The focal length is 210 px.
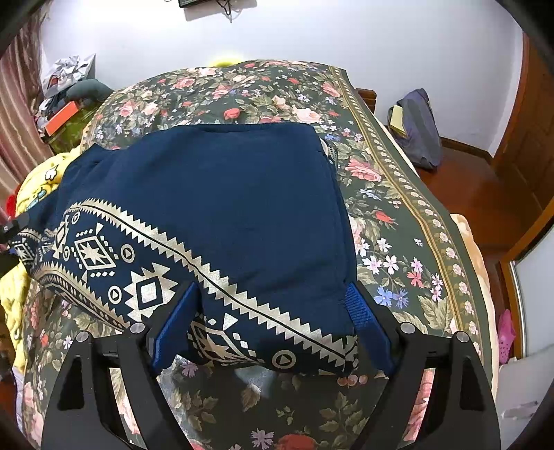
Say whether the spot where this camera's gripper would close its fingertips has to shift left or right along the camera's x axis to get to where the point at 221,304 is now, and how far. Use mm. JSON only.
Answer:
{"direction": "left", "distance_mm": 26}

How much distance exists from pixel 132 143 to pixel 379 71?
1.264 m

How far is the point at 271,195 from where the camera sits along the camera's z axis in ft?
0.444

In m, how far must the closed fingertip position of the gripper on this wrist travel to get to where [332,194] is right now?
0.073

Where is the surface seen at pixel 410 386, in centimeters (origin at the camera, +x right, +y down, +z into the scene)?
(4.1, 4.6, 4.0)

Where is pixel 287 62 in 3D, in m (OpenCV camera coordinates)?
(0.044, -0.436, 0.437)

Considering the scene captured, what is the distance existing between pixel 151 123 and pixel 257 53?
90.6cm

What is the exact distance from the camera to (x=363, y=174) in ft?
0.797

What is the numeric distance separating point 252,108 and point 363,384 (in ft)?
1.261

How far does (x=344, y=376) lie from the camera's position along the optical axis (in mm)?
102

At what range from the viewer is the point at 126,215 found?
0.121m

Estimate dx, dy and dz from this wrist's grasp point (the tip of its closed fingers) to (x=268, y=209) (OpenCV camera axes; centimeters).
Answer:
(-0.3, -4.8, 0.0)

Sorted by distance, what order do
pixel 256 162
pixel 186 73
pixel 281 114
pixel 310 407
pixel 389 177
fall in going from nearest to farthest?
1. pixel 310 407
2. pixel 256 162
3. pixel 389 177
4. pixel 281 114
5. pixel 186 73

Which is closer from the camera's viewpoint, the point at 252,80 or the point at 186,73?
the point at 252,80

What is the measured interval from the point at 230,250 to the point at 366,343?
0.084m

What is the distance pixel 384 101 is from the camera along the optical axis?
1.006 meters

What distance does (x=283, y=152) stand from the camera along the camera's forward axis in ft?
0.519

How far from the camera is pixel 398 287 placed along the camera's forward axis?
12.8 cm

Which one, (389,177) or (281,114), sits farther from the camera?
(281,114)

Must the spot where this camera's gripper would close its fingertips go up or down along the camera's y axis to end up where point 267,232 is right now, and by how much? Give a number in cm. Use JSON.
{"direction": "up", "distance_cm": 3.5}

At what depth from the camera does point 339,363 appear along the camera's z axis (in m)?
0.093

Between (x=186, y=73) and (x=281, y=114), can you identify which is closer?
(x=281, y=114)

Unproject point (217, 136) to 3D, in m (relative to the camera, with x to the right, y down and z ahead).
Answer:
(-0.047, -0.082, 0.174)

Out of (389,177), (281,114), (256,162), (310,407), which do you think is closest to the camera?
(310,407)

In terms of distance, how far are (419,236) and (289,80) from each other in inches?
15.40

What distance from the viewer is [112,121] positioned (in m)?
0.371

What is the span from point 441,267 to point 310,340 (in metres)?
0.133
